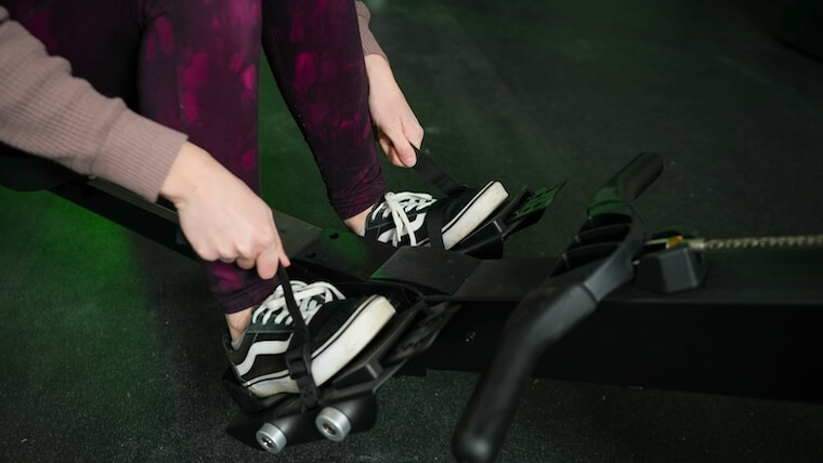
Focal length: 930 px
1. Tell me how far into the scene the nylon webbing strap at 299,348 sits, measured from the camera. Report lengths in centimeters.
Approx. 109.3 centimeters.
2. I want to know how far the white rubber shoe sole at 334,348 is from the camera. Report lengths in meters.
Approx. 1.076 meters.
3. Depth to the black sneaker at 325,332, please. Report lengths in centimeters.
Approx. 109.3 centimeters.
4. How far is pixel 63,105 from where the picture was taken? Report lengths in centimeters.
Approx. 92.3 centimeters.
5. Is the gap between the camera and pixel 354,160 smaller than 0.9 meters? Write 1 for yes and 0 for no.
0
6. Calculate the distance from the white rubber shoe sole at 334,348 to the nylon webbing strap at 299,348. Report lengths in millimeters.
Approx. 46 millimeters.
